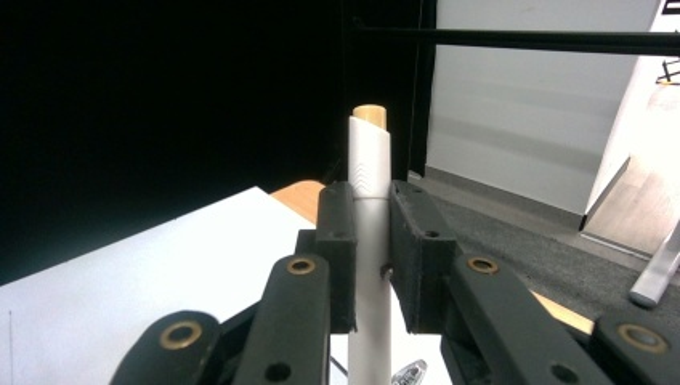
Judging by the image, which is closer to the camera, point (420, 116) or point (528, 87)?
point (528, 87)

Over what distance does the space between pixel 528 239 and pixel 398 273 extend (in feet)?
4.898

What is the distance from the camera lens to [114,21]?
0.673m

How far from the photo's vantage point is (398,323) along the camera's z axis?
29.9cm

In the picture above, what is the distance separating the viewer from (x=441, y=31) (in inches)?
38.23

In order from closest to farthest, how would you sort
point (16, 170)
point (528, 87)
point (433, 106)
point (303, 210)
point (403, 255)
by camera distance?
point (403, 255) < point (303, 210) < point (16, 170) < point (528, 87) < point (433, 106)

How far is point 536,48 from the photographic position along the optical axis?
0.814 m

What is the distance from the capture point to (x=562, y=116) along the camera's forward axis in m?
1.286

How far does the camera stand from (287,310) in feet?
0.187

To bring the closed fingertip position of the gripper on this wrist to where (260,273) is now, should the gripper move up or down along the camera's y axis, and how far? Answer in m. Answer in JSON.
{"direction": "down", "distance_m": 0.079}

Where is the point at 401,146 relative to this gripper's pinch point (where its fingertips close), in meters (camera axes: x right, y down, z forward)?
(0.219, -0.171, 1.162)

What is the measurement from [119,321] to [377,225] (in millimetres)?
324

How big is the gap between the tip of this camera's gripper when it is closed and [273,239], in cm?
31.7

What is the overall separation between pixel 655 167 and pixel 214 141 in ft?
7.128

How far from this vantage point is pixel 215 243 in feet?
1.350

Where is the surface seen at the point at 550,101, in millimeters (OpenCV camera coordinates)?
(789, -335, 1291)

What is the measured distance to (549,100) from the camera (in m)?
1.292

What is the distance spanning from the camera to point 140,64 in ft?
2.391

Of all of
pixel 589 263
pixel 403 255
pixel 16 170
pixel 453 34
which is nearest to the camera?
pixel 403 255

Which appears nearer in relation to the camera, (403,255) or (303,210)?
(403,255)

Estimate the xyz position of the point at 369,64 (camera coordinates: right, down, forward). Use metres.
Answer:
(0.105, -0.440, 1.208)

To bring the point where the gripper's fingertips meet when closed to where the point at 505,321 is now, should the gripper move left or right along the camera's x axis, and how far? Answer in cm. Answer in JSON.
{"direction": "right", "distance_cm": 1.7}

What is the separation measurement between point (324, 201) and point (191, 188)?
89.7 cm

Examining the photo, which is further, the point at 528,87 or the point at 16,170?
the point at 528,87

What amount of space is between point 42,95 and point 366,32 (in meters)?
0.874

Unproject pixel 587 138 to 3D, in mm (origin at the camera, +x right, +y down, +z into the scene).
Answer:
(902, -193, 1255)

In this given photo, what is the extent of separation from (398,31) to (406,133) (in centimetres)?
34.1
